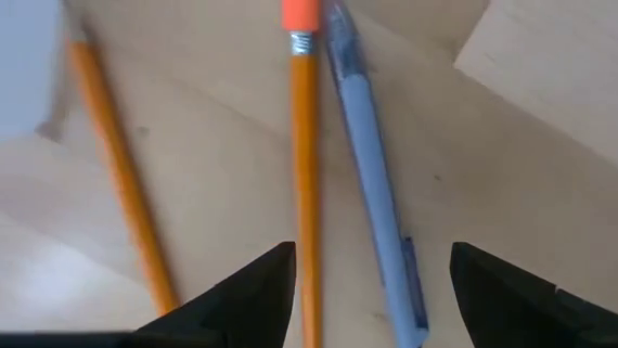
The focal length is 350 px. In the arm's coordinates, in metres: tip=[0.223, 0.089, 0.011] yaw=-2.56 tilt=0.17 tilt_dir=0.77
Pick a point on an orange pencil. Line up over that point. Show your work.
Orange pencil: at (90, 77)
Where the gripper would land: (384, 226)
Gap right in the picture ≈ -0.104 m
Gap up in the picture ≈ 0.051 m
Picture right, in the arm's axes = (cos(yaw), sin(yaw)) = (cos(-2.56), sin(-2.56)) = (-0.836, -0.549)
Picture up, in the arm's axes = (-sin(yaw), cos(yaw)) = (0.549, -0.836)
Move = gap right * picture right + gap up * picture up = -0.104 * (-0.836, -0.549) + 0.051 * (0.549, -0.836) = (0.115, 0.014) m
New position = tip + move = (0.223, 0.089) + (0.115, 0.014) = (0.338, 0.103) m
Distance to move = sqrt(0.115^2 + 0.014^2) = 0.116 m
Lined up to begin with (within 0.02 m)? 0.116 >= 0.02, so no
